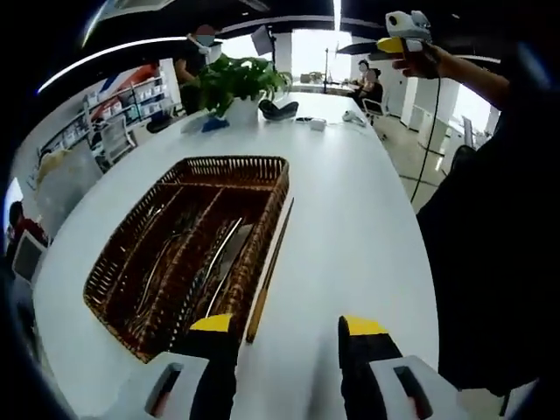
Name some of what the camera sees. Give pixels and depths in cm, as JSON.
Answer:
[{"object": "white desk", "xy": [350, 219], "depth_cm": 28.3}, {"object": "utensils", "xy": [229, 252], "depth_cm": 23.4}, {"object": "wicker tray", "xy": [262, 254], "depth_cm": 21.2}]

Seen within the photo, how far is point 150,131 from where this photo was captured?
1.13 m

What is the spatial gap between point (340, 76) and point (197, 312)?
200.37 inches

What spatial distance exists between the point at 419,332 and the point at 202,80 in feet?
2.91

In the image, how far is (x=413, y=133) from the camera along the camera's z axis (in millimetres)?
3052

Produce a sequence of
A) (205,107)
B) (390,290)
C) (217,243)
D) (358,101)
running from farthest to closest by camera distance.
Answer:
(358,101)
(205,107)
(217,243)
(390,290)

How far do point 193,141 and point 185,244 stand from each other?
56.4 cm

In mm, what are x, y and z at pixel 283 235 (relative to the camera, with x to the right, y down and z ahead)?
(-9, 13, 262)

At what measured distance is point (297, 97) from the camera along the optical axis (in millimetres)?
1215

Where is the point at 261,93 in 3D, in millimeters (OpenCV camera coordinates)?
(-111, -505, 561)

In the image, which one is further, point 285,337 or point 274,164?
point 274,164

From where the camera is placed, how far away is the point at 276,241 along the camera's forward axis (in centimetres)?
25.4

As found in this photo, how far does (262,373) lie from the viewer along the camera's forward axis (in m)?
0.14

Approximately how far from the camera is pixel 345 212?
0.29 meters

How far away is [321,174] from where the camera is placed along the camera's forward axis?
0.37m

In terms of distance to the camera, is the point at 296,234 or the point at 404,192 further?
the point at 404,192

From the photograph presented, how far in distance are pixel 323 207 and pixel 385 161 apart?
0.28 metres

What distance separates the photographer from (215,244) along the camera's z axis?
0.24 m
